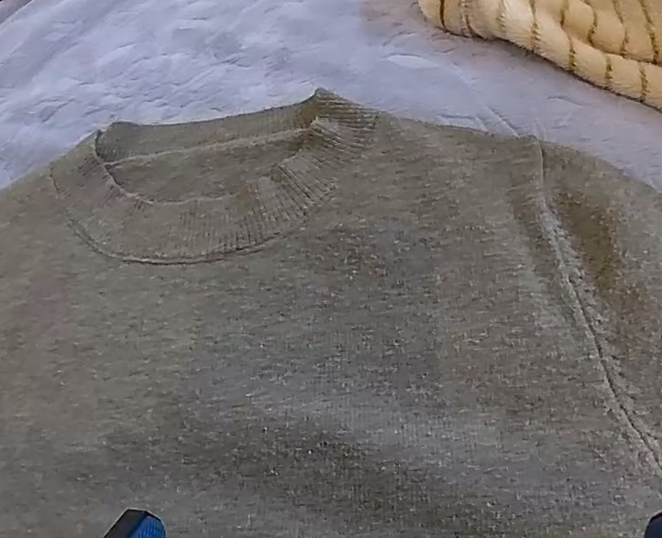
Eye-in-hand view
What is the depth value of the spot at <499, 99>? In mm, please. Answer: 272
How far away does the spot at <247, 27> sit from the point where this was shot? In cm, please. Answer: 34.3
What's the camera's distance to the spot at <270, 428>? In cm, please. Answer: 20.5
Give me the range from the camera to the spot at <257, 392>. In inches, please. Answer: 8.4
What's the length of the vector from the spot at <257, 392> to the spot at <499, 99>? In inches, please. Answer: 7.3
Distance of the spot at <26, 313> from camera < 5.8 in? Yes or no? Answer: No
